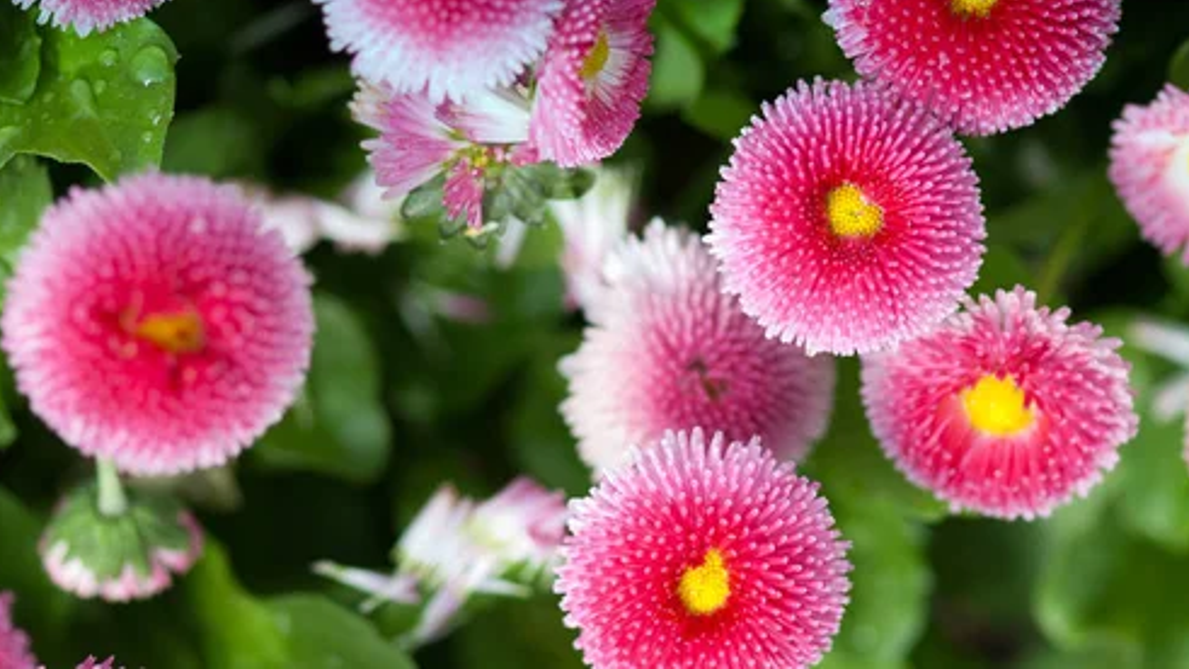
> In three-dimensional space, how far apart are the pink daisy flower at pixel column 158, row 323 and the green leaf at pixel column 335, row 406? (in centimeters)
About 7.7 centimeters
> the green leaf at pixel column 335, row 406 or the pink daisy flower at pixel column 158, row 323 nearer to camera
The pink daisy flower
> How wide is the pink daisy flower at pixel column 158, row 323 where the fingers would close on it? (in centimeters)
About 3.7 centimeters
